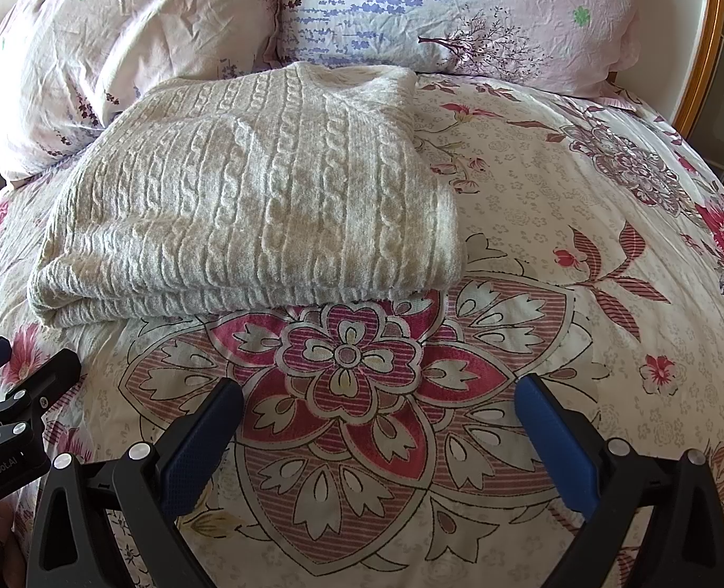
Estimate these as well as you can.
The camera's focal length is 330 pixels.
Query: Compute the depth of the spot at [402, 35] in camera coordinates.
Result: roughly 9.2in
Query: How far is the spot at [140, 278] from where the picture was taken?
Result: roughly 4.2in
Query: Would you say the spot at [330, 95] is behind the spot at [346, 525], depth-wise, from the camera's view? (yes/no)
Result: yes
Query: How far from the camera would you say the spot at [479, 110] is?
Result: roughly 9.0in
Query: How far does the camera sit from the spot at [522, 87]?
Result: roughly 10.2in
Query: how far the spot at [140, 278] from the spot at [330, 95]
Result: roughly 5.2in
Query: Report the depth value at the spot at [371, 283].
Result: roughly 4.3in
